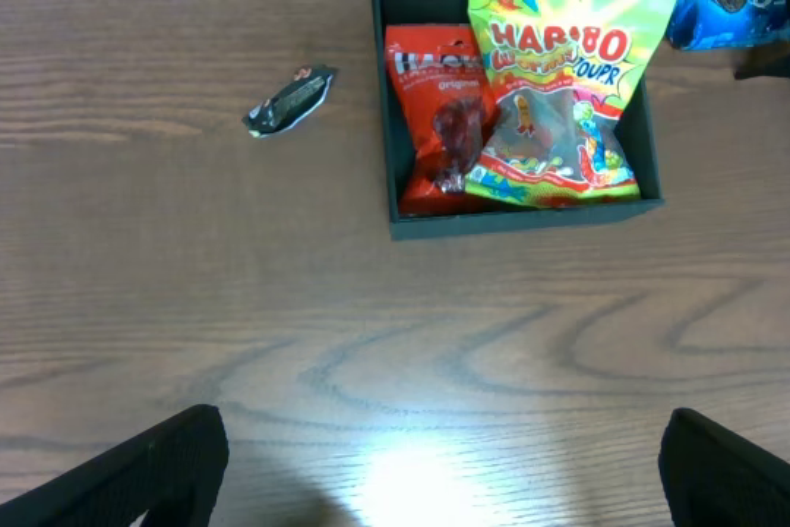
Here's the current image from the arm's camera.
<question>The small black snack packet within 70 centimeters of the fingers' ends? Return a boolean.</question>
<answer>true</answer>
